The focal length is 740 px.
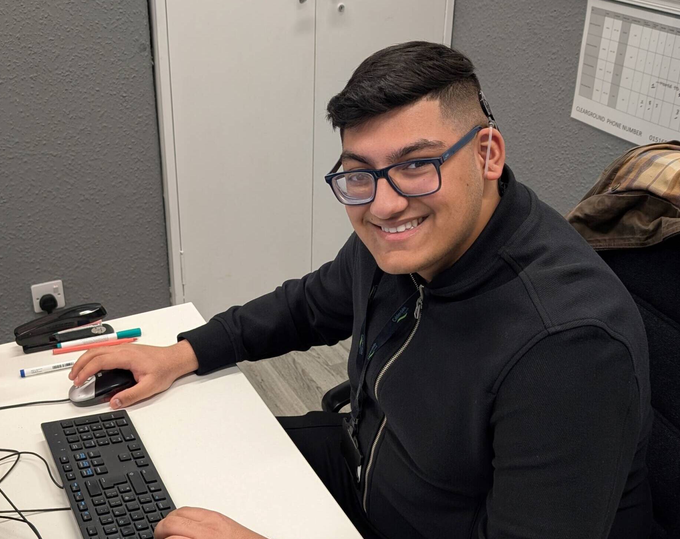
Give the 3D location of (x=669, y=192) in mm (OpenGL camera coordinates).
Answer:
(454, 107, -1024)

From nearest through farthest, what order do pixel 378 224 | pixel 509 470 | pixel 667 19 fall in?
pixel 509 470 → pixel 378 224 → pixel 667 19

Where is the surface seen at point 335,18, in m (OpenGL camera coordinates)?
(-0.01, 0.77, -2.26)

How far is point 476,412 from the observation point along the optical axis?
0.92 metres

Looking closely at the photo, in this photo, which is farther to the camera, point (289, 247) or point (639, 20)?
point (289, 247)

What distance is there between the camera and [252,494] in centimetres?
101

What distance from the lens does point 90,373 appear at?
1.17 meters

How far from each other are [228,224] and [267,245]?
6.6 inches

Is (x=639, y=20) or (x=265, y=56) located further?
(x=265, y=56)

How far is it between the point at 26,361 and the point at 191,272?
3.70 feet

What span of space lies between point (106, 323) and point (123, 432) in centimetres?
34

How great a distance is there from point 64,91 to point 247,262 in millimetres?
787

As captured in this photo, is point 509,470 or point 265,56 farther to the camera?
point 265,56

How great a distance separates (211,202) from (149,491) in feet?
4.68

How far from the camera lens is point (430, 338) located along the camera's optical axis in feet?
3.32

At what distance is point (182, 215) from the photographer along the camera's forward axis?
2.28 m

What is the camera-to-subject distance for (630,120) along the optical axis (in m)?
1.90

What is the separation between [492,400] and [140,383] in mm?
564

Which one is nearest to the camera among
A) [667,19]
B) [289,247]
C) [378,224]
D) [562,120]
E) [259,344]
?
[378,224]

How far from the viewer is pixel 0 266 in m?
2.11

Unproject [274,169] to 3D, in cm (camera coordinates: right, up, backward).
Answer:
(-21, 32, -237)

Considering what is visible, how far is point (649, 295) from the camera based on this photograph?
3.39 feet

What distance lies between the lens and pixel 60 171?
6.84 feet
